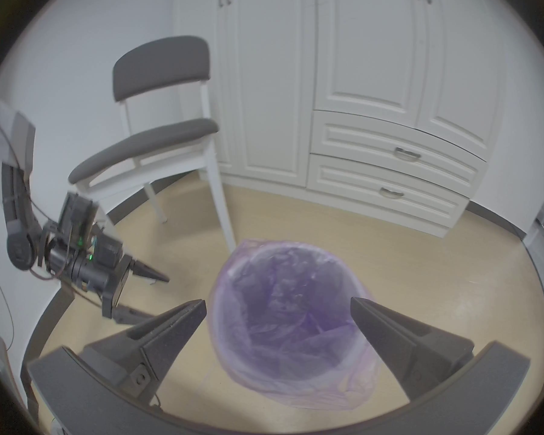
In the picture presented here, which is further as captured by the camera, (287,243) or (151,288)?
(151,288)

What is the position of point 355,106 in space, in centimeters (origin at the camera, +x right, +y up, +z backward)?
(30.4, 40.9, -46.0)

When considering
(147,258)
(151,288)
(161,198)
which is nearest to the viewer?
(151,288)

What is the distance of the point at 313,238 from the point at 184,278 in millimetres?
518

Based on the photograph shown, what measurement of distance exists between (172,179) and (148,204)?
0.29m

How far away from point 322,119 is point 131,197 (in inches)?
46.57

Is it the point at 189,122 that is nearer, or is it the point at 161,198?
the point at 189,122

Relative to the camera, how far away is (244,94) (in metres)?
0.61

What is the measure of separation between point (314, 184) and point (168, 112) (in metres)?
1.00

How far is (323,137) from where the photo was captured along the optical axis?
1.925 feet

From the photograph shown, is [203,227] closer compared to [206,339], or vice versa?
[206,339]

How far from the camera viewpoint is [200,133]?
269 mm

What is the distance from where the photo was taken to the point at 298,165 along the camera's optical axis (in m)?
0.72

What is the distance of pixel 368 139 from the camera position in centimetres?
50.6

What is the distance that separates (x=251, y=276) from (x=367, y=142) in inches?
24.34

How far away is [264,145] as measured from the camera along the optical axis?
733 mm

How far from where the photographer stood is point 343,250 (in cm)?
56.6

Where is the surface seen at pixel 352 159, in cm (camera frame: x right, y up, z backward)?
(33.0, 24.2, -58.6)

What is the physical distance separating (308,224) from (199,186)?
2.577ft

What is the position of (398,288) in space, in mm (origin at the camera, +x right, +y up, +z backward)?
(437, -241, -414)

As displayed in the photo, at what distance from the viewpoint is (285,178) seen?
79.7 centimetres

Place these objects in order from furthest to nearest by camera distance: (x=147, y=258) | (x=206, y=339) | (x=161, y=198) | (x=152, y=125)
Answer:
1. (x=161, y=198)
2. (x=152, y=125)
3. (x=147, y=258)
4. (x=206, y=339)

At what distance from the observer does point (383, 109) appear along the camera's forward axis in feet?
1.39
